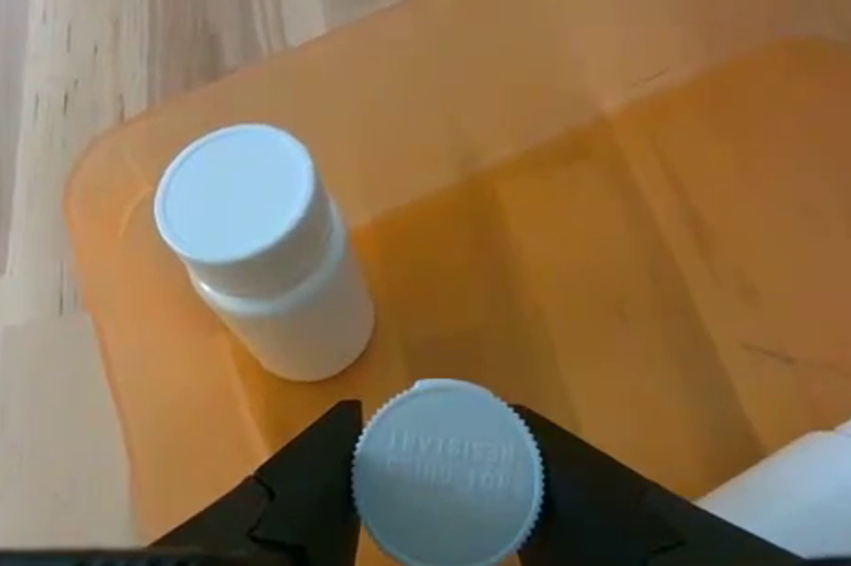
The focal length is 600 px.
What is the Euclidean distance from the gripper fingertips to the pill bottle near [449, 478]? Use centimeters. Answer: 2.8
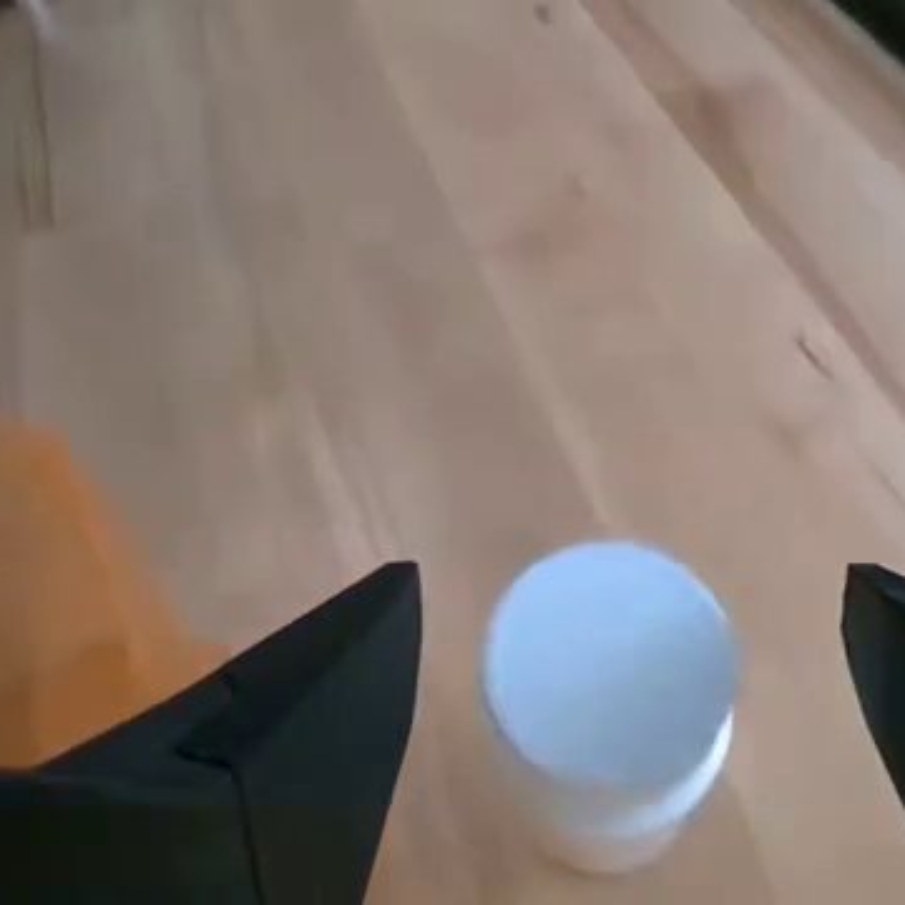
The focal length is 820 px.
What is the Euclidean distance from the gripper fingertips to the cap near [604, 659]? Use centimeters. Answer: 1.1
